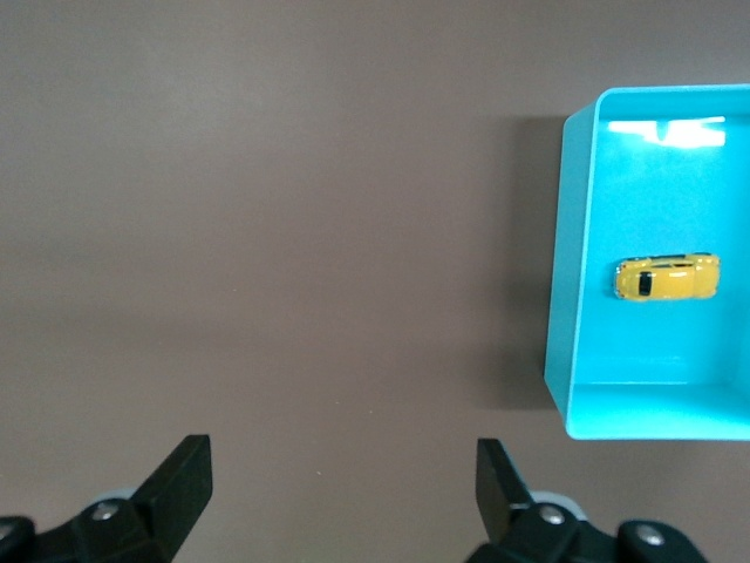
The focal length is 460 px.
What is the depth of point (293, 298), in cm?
52.1
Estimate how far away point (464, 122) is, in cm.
46.8
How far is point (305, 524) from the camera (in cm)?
59.2
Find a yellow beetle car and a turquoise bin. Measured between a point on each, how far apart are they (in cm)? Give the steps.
Yellow beetle car: pixel (677, 276), depth ≈ 46.3 cm
Turquoise bin: pixel (654, 173), depth ≈ 46.7 cm
Offset in the image plane ≈ 10.9 cm
Depth offset = 46.7 - 46.3 = 0.4 cm
Total distance = √(offset in the image plane² + depth offset²) = √(10.9² + 0.4²) = 10.9 cm
